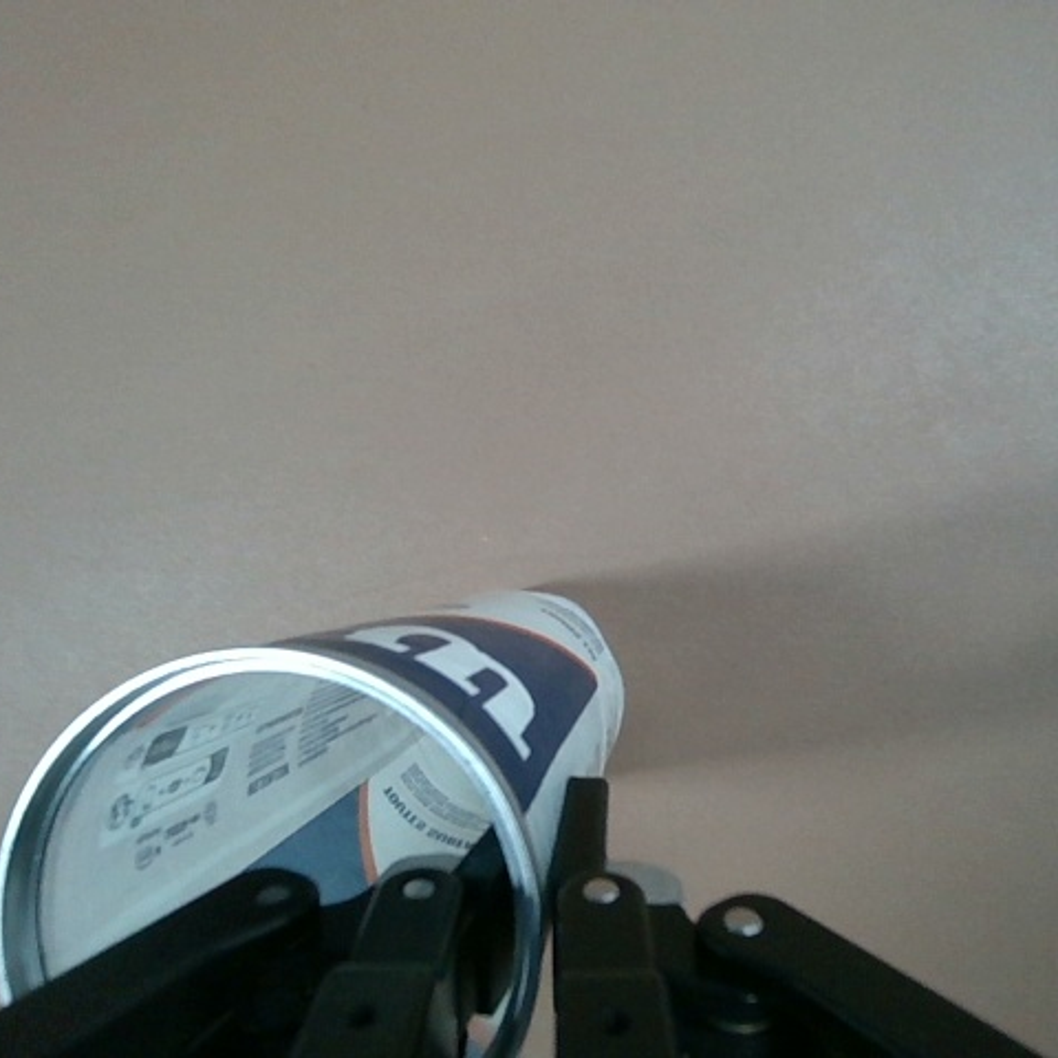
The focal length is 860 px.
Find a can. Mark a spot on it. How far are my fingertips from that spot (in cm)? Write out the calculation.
Where the fingertips would meet: at (555, 861), depth ≈ 16.4 cm
Can: at (340, 754), depth ≈ 20.0 cm
Forward = object depth - fingertip depth = 20.0 - 16.4 = 3.6 cm
Right of the fingertips ≈ -5.3 cm
Down from the fingertips ≈ -1.2 cm
Distance = √(forward² + right² + down²) = √(3.6² + (-5.3)² + (-1.2)²) = 6.5 cm
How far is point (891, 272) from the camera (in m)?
0.313
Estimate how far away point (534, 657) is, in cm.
17.8
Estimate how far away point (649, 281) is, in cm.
32.1
